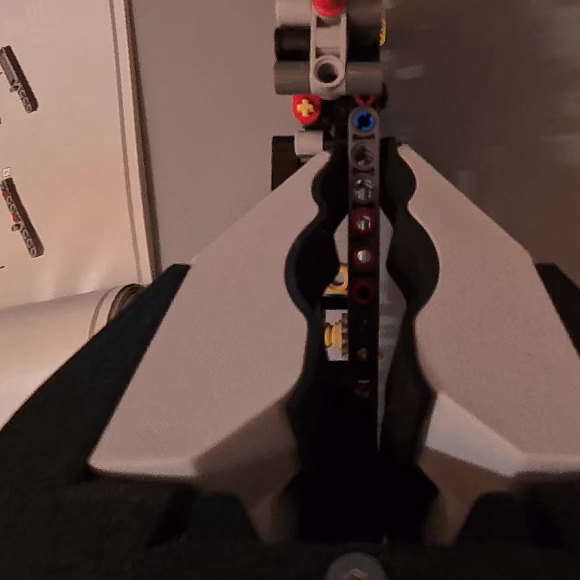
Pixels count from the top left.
which one is more distant pixel (191, 216) or pixel (2, 542)
Use a full sentence.
Between pixel (191, 216) and pixel (2, 542), the more distant from the lens is pixel (191, 216).
the depth at the partly built lego model @ (331, 21)? Answer in mm. Use a full sentence.
The camera depth at the partly built lego model @ (331, 21) is 111 mm.
what is distance of the table @ (521, 200) to the camera
Answer in mm. Use a full sentence.
Looking through the camera, the table @ (521, 200) is about 185 mm away.
Where along the depth axis is pixel (432, 154), counting from the camera? Answer in mm. Use a full sentence.
Pixel (432, 154) sits 199 mm from the camera.
Please tell me whether pixel (20, 121) or pixel (188, 393) is farther from the camera. Use a full sentence.
Given pixel (20, 121) and pixel (188, 393), the farther one from the lens is pixel (20, 121).
Camera distance of pixel (155, 249)? Answer in mm. Use a full sentence.
Looking through the camera, pixel (155, 249) is about 247 mm away.
What's the range from the camera to pixel (236, 436)? Answer in mm. Use a full sentence.
The range from the camera to pixel (236, 436) is 72 mm.
need distance pixel (236, 436) to pixel (191, 216)
Answer in mm. Use a full sentence.
Going straight from pixel (236, 436) to pixel (191, 216) covers 180 mm.
